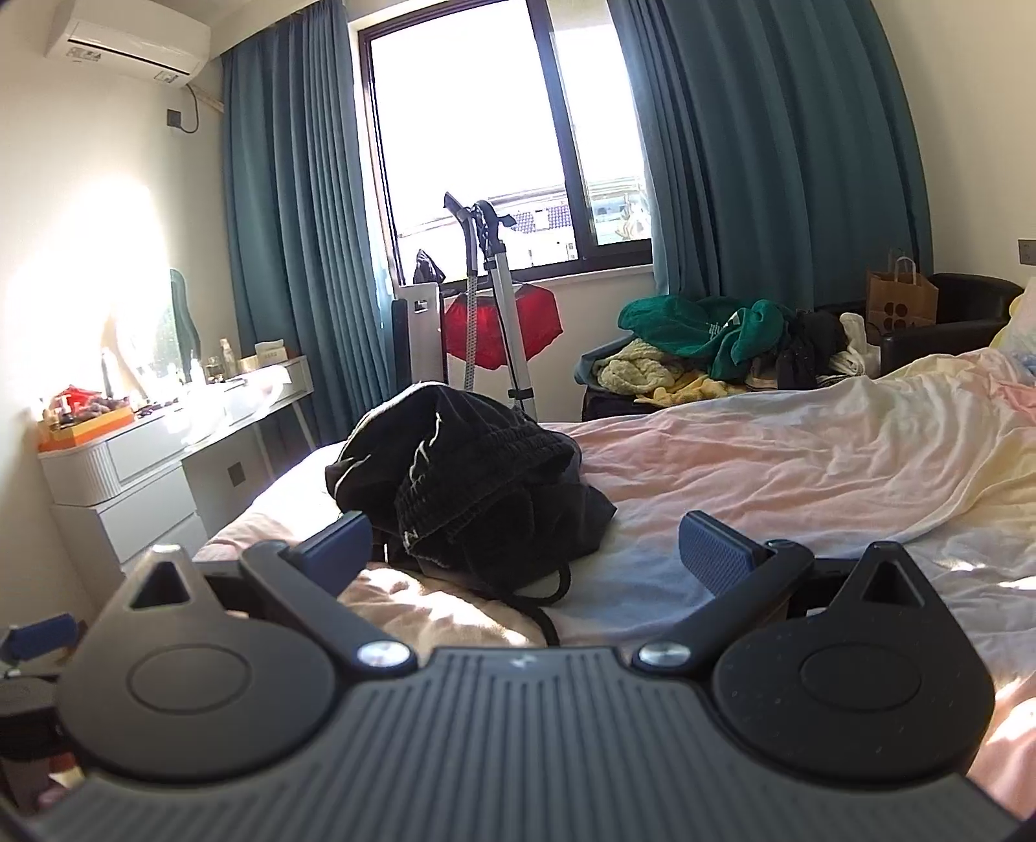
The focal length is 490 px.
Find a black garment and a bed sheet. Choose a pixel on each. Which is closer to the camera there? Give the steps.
Black garment: pixel (472, 495), depth ≈ 41.8 cm
Bed sheet: pixel (923, 457), depth ≈ 46.4 cm
Comparison: 41.8 < 46.4
Answer: black garment
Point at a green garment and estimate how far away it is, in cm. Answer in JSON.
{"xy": [720, 334], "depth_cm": 142.5}
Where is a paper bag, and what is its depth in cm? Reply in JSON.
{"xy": [900, 296], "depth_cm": 132.1}
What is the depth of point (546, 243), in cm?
198.2
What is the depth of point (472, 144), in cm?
192.3
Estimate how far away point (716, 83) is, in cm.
145.9
